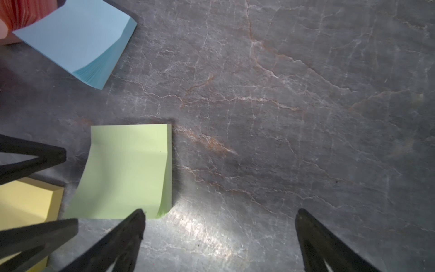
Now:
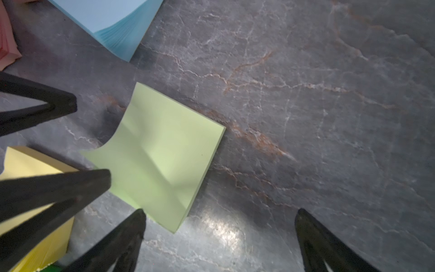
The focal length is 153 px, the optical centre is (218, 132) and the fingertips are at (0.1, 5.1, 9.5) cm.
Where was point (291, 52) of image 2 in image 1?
[227, 75]
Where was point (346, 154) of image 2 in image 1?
[271, 145]
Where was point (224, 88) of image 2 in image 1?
[180, 104]
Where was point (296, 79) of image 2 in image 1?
[232, 94]
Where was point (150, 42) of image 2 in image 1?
[119, 73]
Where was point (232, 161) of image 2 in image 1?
[191, 161]
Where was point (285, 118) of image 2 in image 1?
[227, 124]
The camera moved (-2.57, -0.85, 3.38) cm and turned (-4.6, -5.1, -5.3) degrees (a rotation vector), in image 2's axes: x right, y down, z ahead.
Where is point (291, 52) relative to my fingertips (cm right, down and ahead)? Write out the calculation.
In image 1: (227, 75)
Lens distortion: small
Corrected for the turn = (227, 75) rotated by (4.6, 5.1, 5.3) degrees = (247, 62)
Shift in x = 247 - 291 = -44 px
Pixels from centre = 247 - 218 = 29 px
Depth = (focal length * move right - pixels from centre * move ahead) / shift = (153 * (-2.57) - 29 * 3.38) / (-44) = (-393.21 - 98.02) / (-44) = -491.23 / (-44) = 11.2 cm
Right of the camera ~ 5.4 cm
Down from the camera ~ -5.4 cm
Offset = (right, down, depth) - fingertips = (5.4, -5.4, 11.2) - (0.1, 5.1, 9.5) = (5.3, -10.5, 1.7) cm
Would closing now pinch that exact spot? no
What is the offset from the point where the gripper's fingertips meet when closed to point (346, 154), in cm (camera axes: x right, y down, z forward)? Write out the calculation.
In image 1: (271, 145)
Lens distortion: small
Corrected for the turn = (271, 145) rotated by (4.6, 5.1, 5.3) degrees = (286, 139)
Shift in x = 286 - 346 = -60 px
Pixels from centre = 286 - 218 = 68 px
Depth = (focal length * move right - pixels from centre * move ahead) / shift = (153 * (-2.57) - 68 * 3.38) / (-60) = (-393.21 - 229.84) / (-60) = -623.05 / (-60) = 10.4 cm
Right of the camera = (x - centre x) * depth / focal length = (346 - 218) * 10.4 / 153 = 8.7 cm
Down from the camera = (y - centre y) * depth / focal length = (154 - 132) * 10.4 / 153 = 1.5 cm
Offset = (right, down, depth) - fingertips = (8.7, 1.5, 10.4) - (0.1, 5.1, 9.5) = (8.6, -3.6, 0.9) cm
Would closing now pinch that exact spot? no
